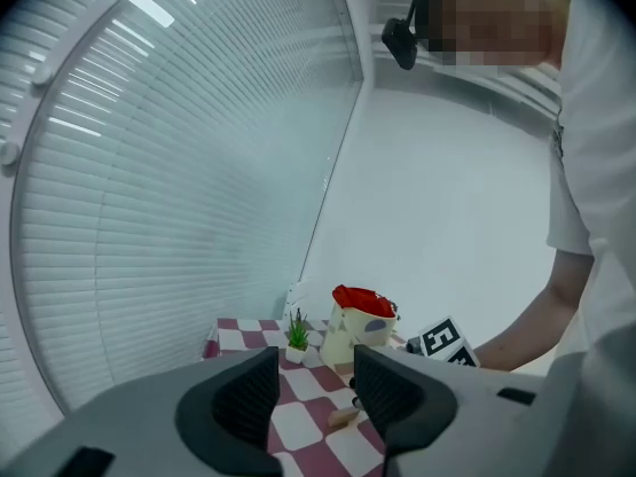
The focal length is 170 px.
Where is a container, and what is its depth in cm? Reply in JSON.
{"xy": [361, 321], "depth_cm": 38.9}
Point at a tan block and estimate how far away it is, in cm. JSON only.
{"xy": [344, 417], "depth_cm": 25.1}
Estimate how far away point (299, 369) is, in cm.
38.1
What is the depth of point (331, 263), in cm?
103.3
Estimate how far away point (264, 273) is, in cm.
70.9
